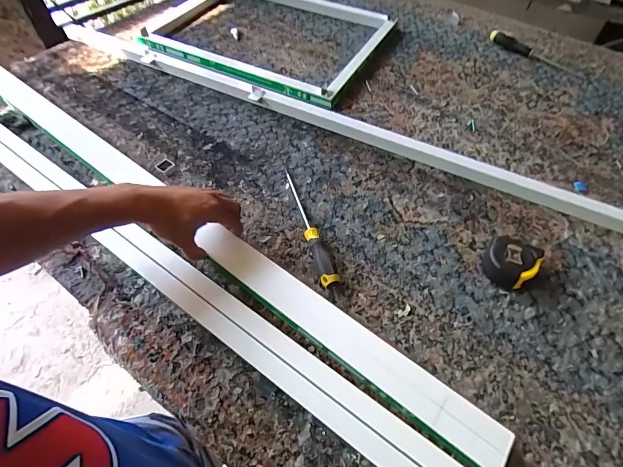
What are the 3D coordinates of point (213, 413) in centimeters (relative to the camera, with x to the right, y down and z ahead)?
(-11.5, 21.1, 40.7)

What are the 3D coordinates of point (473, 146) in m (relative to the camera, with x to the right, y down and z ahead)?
(0.318, -0.171, 0.686)

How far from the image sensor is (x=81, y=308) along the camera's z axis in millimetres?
1501

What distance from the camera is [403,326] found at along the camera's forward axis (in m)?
0.472

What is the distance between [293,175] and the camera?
63.3 cm

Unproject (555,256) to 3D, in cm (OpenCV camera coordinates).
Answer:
(37.8, 3.6, 54.1)

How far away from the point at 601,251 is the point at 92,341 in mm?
1648

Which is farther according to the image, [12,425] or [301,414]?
[301,414]

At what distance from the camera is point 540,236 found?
0.565 meters

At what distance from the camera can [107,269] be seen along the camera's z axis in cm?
52.1

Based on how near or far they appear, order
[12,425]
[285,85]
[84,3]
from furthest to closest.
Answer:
1. [84,3]
2. [285,85]
3. [12,425]

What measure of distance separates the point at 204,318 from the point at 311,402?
6.63 inches

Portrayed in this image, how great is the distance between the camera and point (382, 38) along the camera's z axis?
89.1 cm

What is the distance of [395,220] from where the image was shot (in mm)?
579

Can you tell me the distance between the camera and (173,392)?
42.4cm

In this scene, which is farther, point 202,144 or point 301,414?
point 202,144

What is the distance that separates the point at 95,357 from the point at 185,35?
1.230 metres

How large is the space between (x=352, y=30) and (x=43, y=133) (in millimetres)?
765

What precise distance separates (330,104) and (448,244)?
384mm

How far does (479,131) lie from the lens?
0.710 meters

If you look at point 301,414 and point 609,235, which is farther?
point 609,235

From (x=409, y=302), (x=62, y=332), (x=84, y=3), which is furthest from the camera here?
(x=84, y=3)

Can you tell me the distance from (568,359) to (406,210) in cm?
29.9
